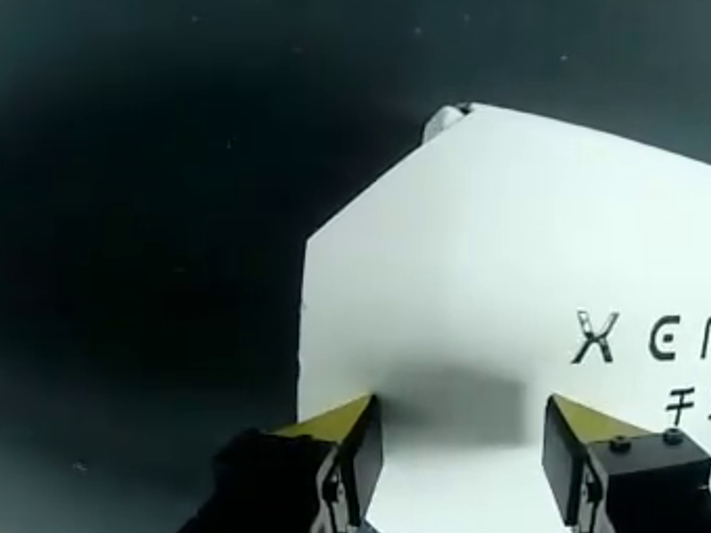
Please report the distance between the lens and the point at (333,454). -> 85 millimetres
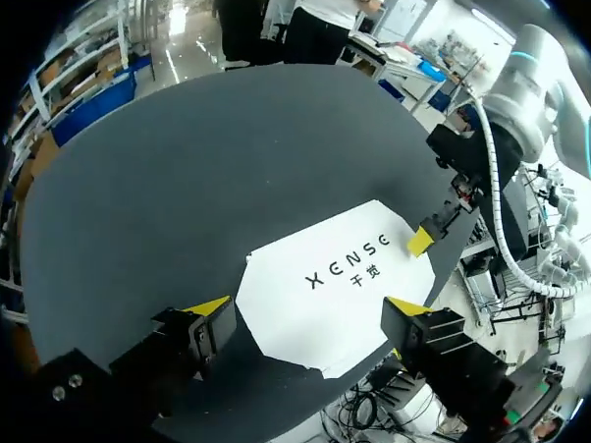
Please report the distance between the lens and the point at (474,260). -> 1191 millimetres
